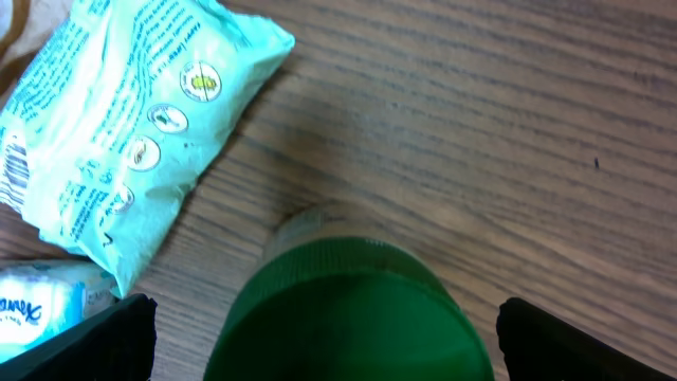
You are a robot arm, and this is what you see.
Numbering the items starting from the image's left edge, which gets number 1, the green-capped bottle at (349,311) or the small blue-and-white packet at (38,302)?
The small blue-and-white packet.
If the camera were centred on the green-capped bottle at (349,311) and should pan to centre the teal packet at (116,138), which pan direction would be an error, right or left?
Right.
If this image were a map with north pointing up, which of the teal packet at (116,138) or the small blue-and-white packet at (38,302) would lie further north?
The teal packet.
If a grayscale depth render shows close things white and distant things black, which would be blacker, the teal packet at (116,138) or the green-capped bottle at (349,311)?
The teal packet.
Turn this photo upside down. Is the gripper then to the right or left of the teal packet at (116,138)?
Left.
